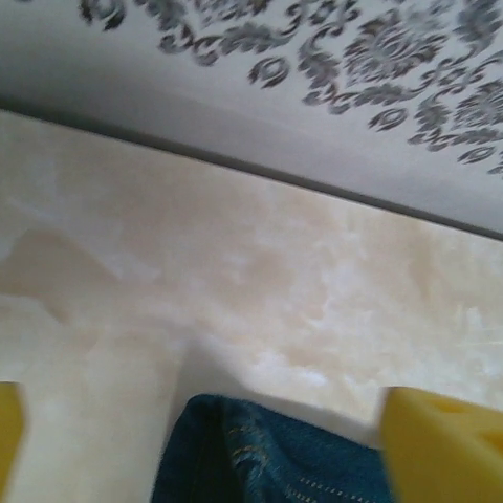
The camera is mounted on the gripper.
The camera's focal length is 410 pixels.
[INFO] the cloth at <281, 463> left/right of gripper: right
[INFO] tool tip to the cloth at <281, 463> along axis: 0.027 meters
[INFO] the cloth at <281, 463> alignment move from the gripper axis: right: 0.028 meters, then down: 0.055 meters
